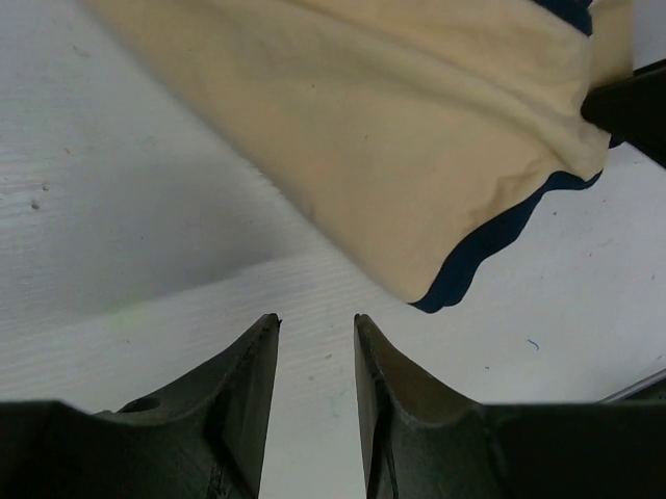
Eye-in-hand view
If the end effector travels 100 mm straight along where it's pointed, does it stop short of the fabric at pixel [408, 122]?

No.

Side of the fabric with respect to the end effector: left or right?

The answer is right.

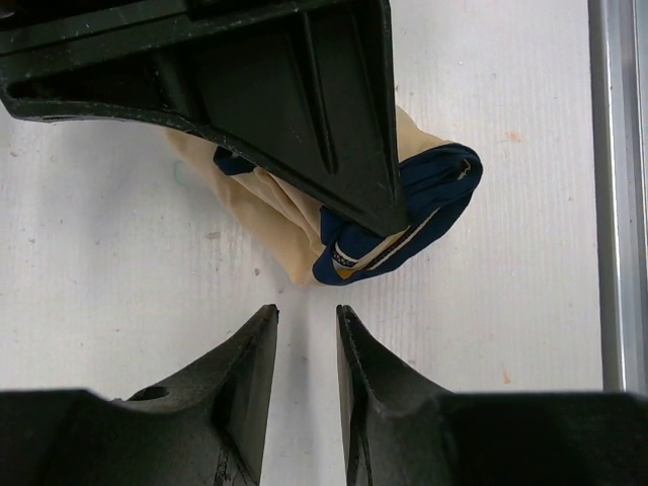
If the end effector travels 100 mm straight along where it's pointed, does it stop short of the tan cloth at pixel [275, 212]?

No.

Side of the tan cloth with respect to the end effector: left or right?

The answer is left.

